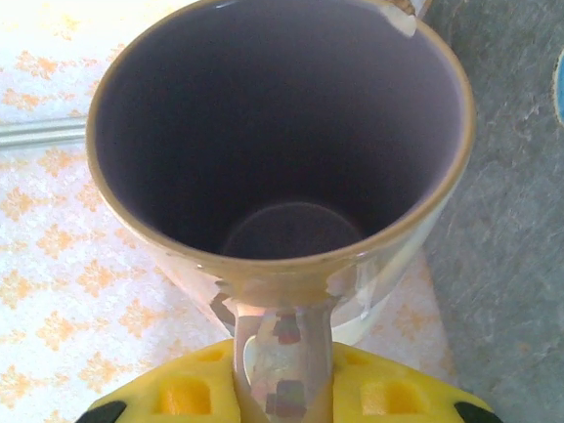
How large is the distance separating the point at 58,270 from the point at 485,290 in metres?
0.62

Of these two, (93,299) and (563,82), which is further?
(93,299)

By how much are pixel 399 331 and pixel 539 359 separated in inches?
9.97

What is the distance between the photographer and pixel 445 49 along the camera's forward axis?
0.09 meters

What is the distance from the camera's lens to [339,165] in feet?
0.48

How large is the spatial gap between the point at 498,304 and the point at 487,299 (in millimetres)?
21

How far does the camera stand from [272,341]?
71 millimetres

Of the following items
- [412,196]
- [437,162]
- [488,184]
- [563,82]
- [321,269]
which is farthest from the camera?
[488,184]

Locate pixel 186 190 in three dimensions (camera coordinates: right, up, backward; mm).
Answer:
(-32, 7, -129)

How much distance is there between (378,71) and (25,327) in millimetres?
673

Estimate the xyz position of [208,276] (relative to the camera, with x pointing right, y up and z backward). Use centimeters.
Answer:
(-1.3, -1.2, -6.8)

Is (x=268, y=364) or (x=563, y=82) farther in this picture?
(x=563, y=82)

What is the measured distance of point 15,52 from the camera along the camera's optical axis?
50.1cm

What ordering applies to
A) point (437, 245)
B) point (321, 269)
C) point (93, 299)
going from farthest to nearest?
point (93, 299) > point (437, 245) > point (321, 269)

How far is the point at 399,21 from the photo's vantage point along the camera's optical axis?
3.71 inches

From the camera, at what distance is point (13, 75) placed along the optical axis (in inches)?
21.25

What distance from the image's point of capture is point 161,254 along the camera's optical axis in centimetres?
7.1

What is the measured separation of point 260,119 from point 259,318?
8.1 cm

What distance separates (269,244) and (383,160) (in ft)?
0.20

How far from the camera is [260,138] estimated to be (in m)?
0.14

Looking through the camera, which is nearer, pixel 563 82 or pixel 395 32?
pixel 395 32

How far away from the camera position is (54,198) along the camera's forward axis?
2.110 feet

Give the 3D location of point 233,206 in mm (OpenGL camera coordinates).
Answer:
(-20, 2, -157)
